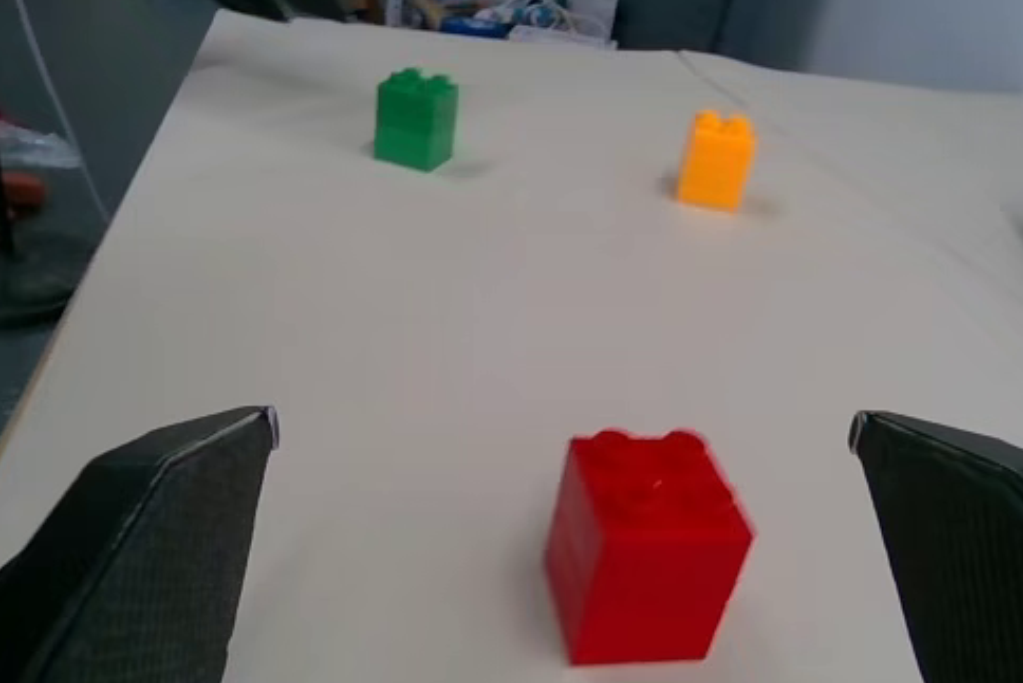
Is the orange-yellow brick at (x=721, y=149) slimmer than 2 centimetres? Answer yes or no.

No.

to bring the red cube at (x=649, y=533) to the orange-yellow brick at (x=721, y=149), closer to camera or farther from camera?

Farther.

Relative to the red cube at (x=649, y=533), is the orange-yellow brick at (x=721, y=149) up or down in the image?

Up.

